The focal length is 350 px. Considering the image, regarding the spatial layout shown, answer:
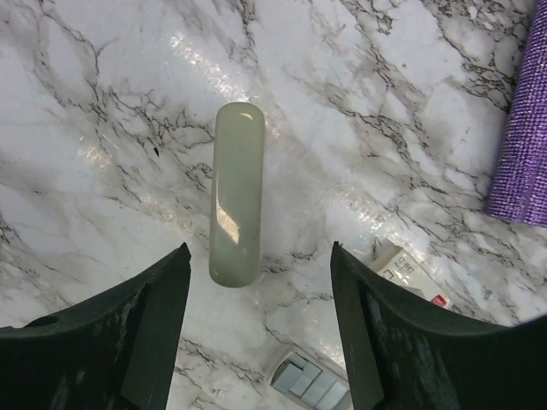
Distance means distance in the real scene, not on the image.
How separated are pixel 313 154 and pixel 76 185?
16.3 cm

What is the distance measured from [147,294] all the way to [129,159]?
0.160m

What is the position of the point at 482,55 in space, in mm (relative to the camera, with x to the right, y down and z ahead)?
(139, -99, 229)

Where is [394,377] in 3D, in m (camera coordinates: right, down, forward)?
(0.026, 0.036, 0.072)

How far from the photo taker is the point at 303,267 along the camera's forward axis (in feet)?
0.799

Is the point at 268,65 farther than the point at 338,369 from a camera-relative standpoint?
No

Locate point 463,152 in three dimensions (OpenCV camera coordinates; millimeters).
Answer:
(130, -36, 236)

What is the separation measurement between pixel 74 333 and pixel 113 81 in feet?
0.680

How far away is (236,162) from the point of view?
193 mm

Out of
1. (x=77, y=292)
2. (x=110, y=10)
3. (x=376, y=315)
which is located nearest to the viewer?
(x=376, y=315)

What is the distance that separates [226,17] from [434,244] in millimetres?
209

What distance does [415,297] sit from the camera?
0.089 m

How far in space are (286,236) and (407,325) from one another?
0.176m

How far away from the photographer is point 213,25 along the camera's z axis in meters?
0.225

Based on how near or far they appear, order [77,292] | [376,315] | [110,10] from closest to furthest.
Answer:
[376,315] → [110,10] → [77,292]

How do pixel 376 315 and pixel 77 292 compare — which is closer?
pixel 376 315

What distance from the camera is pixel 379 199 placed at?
239 millimetres

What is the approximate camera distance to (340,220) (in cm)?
24.0

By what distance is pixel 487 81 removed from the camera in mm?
231

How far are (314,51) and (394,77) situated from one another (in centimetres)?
5.6

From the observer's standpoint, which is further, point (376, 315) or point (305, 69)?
point (305, 69)

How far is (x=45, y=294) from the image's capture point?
243mm

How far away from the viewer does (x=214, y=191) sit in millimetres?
194
